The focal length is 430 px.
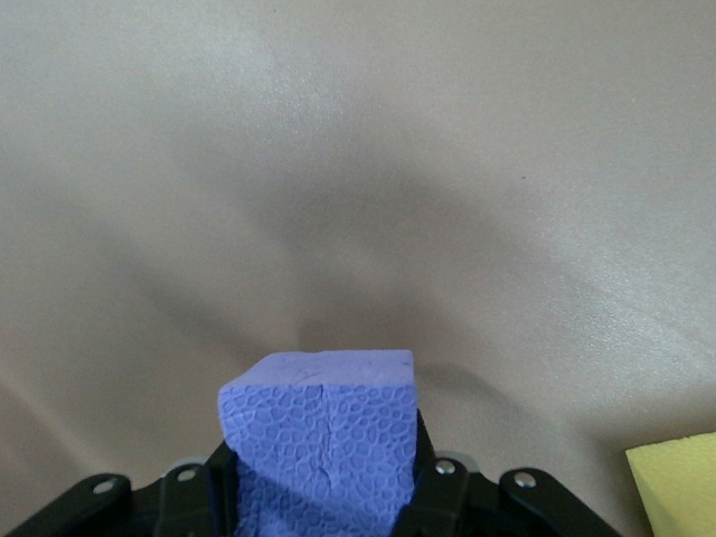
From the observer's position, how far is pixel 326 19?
8.32 inches

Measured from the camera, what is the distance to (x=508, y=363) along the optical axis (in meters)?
0.199

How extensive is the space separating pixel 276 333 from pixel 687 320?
7.39 inches

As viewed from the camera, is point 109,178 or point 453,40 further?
point 109,178

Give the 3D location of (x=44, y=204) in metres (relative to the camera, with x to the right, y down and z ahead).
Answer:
(-0.196, -0.041, 0.265)

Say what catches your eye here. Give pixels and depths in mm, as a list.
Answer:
- purple block [318, 431]: 117 mm

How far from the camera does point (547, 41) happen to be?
0.186 m

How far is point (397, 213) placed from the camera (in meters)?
0.208

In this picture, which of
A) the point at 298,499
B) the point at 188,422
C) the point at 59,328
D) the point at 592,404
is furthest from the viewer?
the point at 59,328

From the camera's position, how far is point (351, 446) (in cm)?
11.6

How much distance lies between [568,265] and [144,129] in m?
0.233

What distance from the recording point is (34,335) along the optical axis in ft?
0.899

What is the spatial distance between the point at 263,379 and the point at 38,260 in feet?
0.756

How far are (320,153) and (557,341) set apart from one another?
0.468 feet

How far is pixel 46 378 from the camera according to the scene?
0.274 m

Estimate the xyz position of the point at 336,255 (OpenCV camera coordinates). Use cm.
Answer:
(-1.2, -0.7, 21.7)

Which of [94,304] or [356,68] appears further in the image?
[94,304]

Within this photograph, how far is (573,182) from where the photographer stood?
18.7cm
